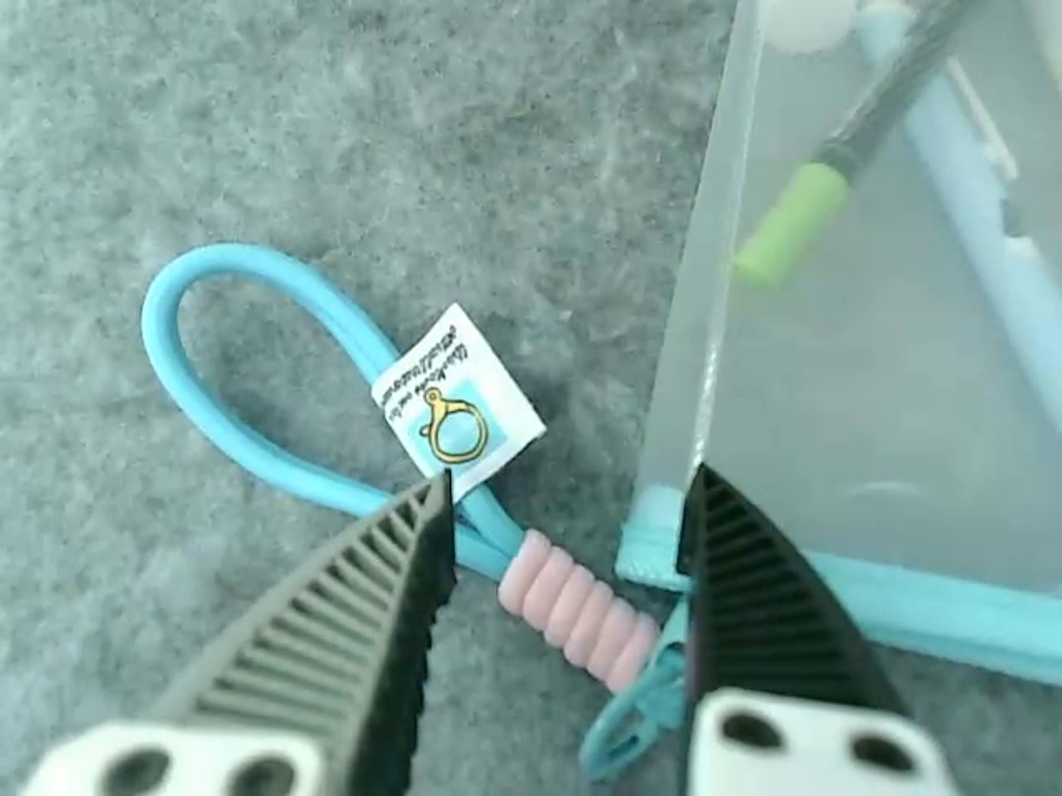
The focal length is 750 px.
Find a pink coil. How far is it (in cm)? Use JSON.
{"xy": [548, 589], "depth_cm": 14.2}
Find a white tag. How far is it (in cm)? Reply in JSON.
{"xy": [452, 402], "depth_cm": 15.3}
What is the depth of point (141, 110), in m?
0.189
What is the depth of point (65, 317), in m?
0.176
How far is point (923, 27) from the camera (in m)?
0.177
